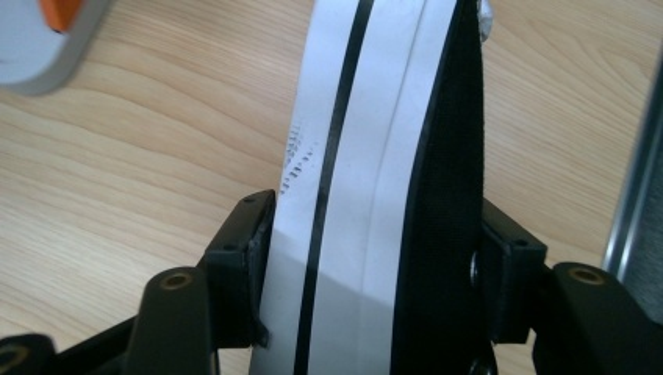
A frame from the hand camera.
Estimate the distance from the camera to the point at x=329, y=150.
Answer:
0.077 m
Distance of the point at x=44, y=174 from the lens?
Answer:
0.153 m
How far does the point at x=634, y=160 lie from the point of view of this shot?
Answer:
0.172 m
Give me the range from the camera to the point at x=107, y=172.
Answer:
0.155 m
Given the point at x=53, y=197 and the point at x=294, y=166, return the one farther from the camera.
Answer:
the point at x=53, y=197
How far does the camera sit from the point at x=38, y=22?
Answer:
0.149 m
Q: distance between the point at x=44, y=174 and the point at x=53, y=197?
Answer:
0.012 m
